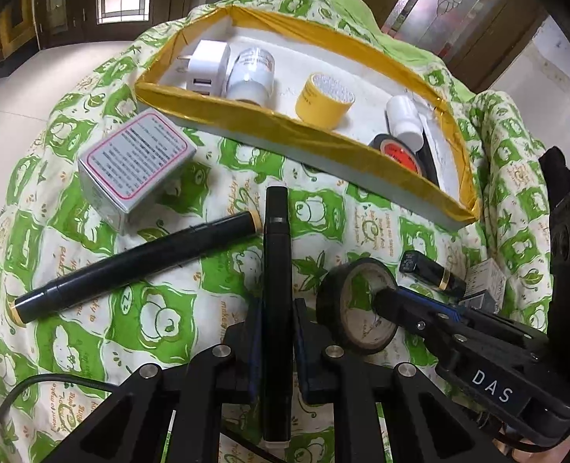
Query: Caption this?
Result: Gripper above assorted items on patterned fabric
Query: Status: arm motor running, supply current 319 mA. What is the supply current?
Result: The supply current is 319 mA.
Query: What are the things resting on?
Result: They are on a white cloth with a green leafy pattern.
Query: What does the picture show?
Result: A black gripper reaches over a patterned cloth holding black cylindrical items, a black ring, a small box and a yellow-rimmed tray of small containers.
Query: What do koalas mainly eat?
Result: Eucalyptus leaves
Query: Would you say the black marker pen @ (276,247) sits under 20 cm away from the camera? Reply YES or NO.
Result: YES
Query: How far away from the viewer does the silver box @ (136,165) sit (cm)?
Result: about 8.0 cm
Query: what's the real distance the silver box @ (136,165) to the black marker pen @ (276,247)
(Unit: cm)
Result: about 7.8 cm
